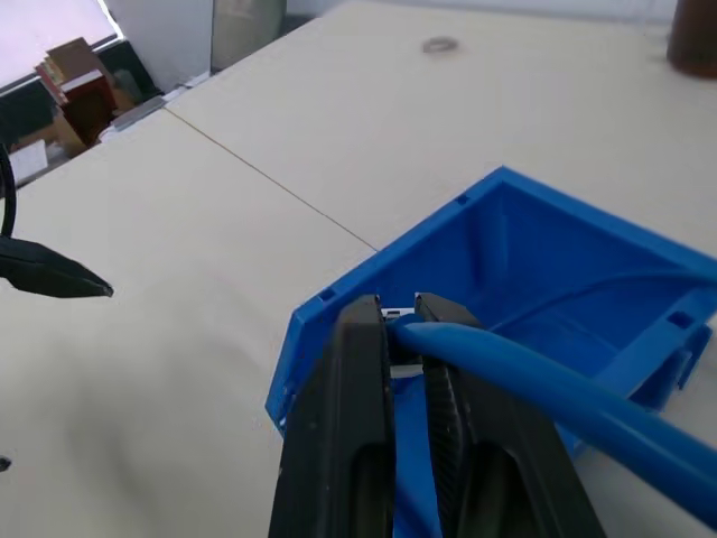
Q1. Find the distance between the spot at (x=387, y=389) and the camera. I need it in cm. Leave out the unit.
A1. 6.4

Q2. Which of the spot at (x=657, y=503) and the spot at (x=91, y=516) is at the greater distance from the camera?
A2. spot at (x=91, y=516)

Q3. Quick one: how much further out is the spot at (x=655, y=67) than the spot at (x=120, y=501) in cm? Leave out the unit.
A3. 16.3

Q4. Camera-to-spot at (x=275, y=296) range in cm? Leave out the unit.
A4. 34.5

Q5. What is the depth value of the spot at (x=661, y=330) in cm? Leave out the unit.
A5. 15.4

